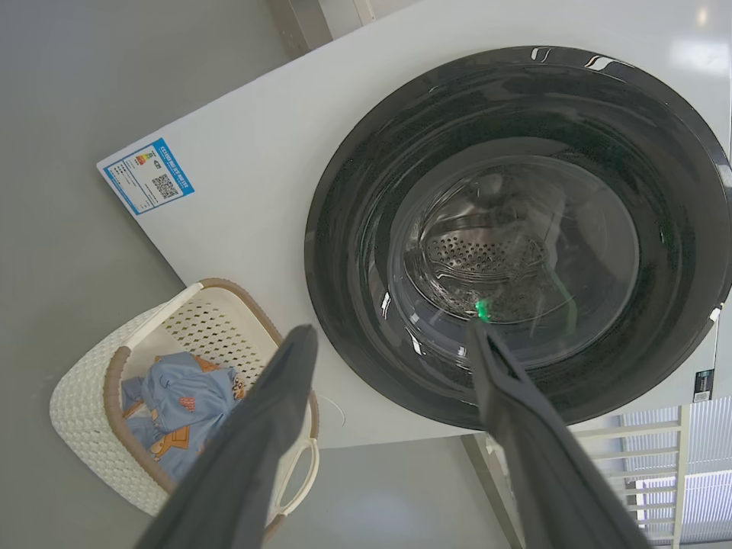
If the wrist turned the camera away from the washing machine at pixel (543, 166), would it be turning left or right?
Left
After exchanging the two side halves of this picture, would the right half contain the basket at pixel (210, 322)?
Yes
